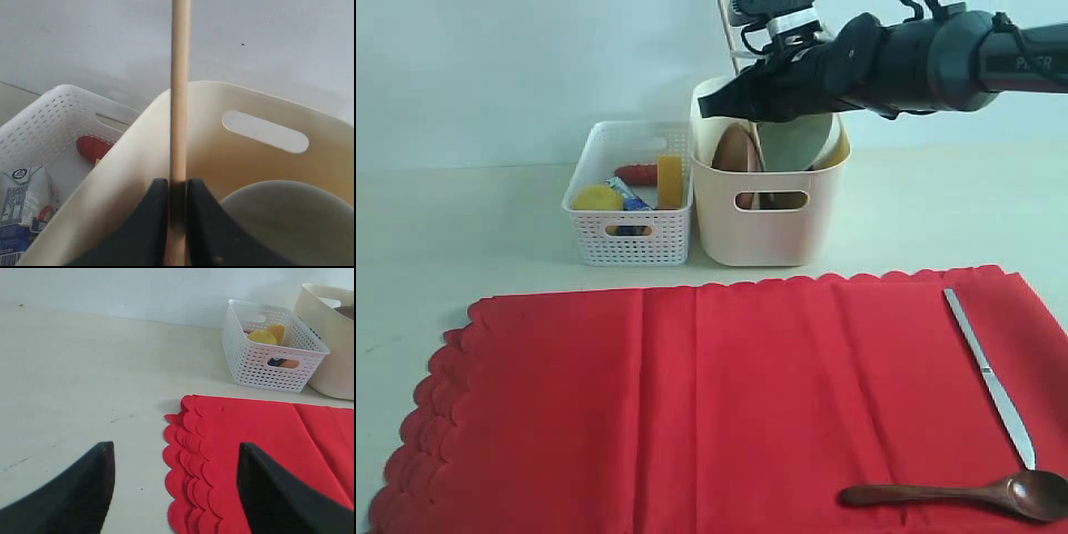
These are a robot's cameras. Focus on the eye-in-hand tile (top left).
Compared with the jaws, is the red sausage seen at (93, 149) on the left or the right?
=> left
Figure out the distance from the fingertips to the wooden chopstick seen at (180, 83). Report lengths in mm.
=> 53 mm in a straight line.
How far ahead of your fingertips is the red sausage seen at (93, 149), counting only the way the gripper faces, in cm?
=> That'd be 20.5 cm.
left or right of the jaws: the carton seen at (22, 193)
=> Left, that's it.
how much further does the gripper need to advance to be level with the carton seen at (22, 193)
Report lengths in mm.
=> 125 mm forward.
